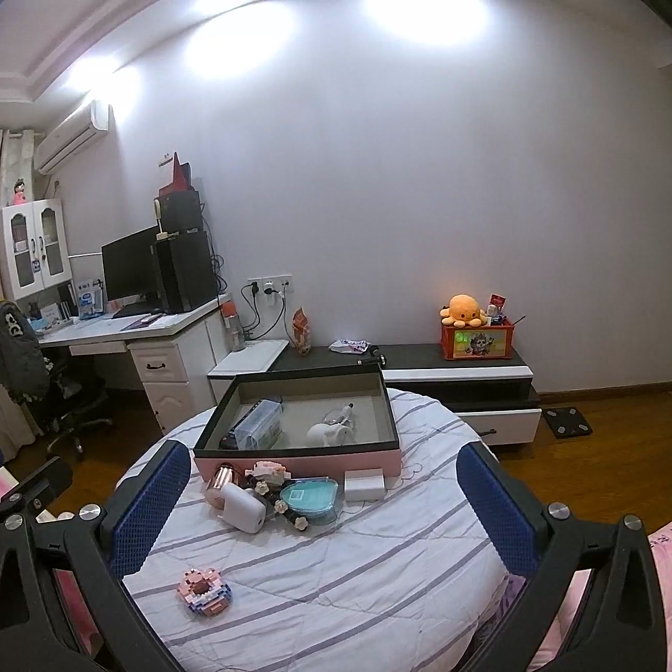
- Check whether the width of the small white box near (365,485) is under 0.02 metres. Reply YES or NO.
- NO.
